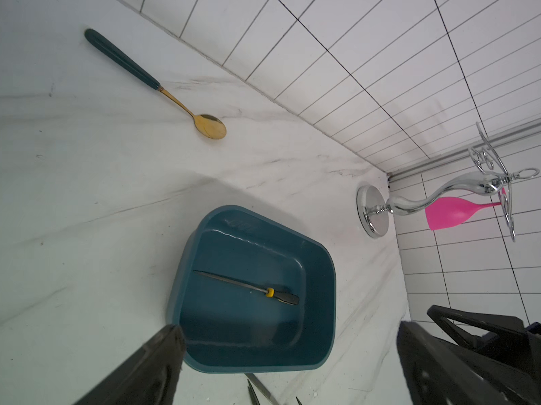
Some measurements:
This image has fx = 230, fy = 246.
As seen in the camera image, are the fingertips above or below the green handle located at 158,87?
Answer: below
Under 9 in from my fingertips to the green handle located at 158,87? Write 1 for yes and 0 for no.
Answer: 0
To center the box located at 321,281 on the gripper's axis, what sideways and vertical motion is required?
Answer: 2.6 in to the right, 7.9 in down
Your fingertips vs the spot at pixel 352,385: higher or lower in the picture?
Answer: higher
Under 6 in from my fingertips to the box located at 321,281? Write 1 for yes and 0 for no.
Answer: 0
